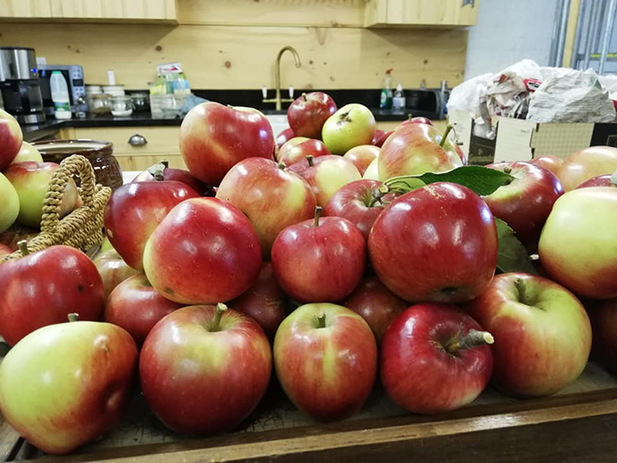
**In this picture, how far from the camera is the green leaf on apple at x=456, y=176?
A. 44.4 cm
B. 30.6 cm
C. 21.1 cm**
A.

**depth of the red apple at x=434, y=243
A. 8.5 cm
B. 18.0 cm
C. 38.0 cm
D. 4.1 cm**
C.

**Check: the green apple at x=582, y=242 nearer than 79 cm to camera?
A. No
B. Yes**
B.

**How far does the apple at x=204, y=368 lie from the point of view of this shot?
A. 36.2 cm
B. 58.8 cm**
A.

